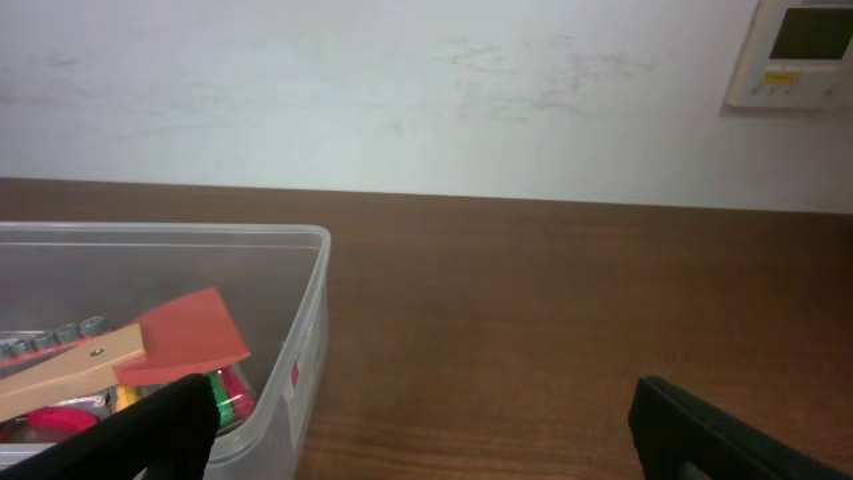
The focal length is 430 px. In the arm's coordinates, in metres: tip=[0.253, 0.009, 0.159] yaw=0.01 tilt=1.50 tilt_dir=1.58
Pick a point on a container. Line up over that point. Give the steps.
Container: pixel (84, 271)
Going straight down, the gripper lands: below the picture
Offset right in the picture: about -0.263 m
Offset up in the picture: about 0.210 m
Picture right, in the arm's axes = (cos(yaw), sin(yaw)) = (cos(0.01), sin(0.01)) = (1.000, 0.010)
Picture up, in the arm's axes = (-sin(yaw), cos(yaw)) = (-0.010, 1.000)
Move = offset right * picture right + offset up * picture up = -0.263 * (1.000, 0.010) + 0.210 * (-0.010, 1.000) = (-0.265, 0.207) m
Target = tip + move = (0.253, 0.009) + (-0.265, 0.207) = (-0.012, 0.216) m
Length of the move = sqrt((-0.265)^2 + 0.207^2) = 0.336 m
Lined up to begin with (within 0.02 m)? 0.336 >= 0.02, so no
